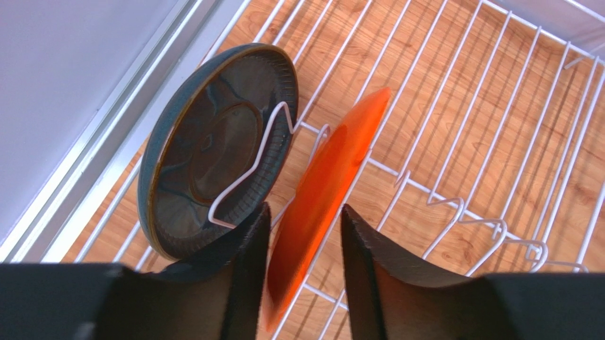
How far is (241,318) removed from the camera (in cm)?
8.4

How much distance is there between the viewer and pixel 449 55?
29.6 cm

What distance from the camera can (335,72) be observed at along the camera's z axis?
282 millimetres

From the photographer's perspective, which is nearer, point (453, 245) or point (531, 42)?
point (453, 245)

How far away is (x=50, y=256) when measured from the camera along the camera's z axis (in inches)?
9.56

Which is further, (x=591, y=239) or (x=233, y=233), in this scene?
(x=591, y=239)

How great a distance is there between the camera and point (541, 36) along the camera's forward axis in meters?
0.309

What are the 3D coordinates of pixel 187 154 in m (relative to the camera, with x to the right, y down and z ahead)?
(-0.063, -0.010, 0.161)

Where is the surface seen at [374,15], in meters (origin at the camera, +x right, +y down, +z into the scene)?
(0.065, -0.153, 0.295)

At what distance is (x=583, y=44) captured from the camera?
0.993 feet

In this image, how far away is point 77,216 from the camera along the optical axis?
0.251 metres

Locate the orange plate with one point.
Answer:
(337, 163)

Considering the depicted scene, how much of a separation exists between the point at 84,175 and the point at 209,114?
0.182m

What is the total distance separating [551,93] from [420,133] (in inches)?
5.80

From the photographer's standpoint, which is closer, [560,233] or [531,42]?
[560,233]

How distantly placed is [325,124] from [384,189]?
0.254ft

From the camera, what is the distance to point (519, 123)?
29.2cm

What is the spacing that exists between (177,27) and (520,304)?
13.89 inches
